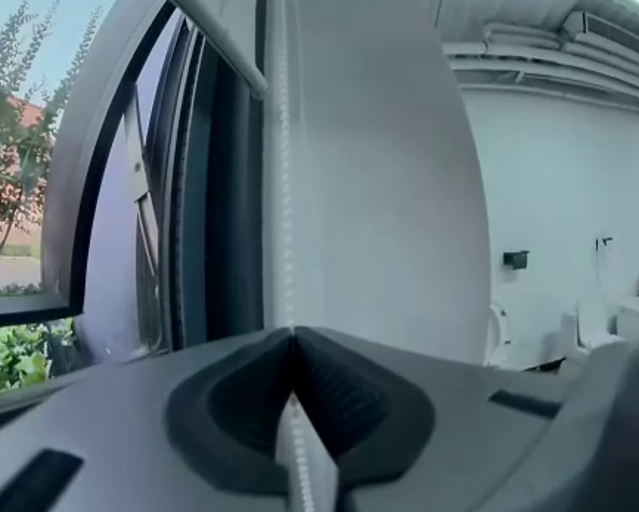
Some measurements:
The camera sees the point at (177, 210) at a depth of 16.0 cm.
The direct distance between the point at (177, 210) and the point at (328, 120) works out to 17.8 cm.
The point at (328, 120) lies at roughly 21.3 cm from the camera.
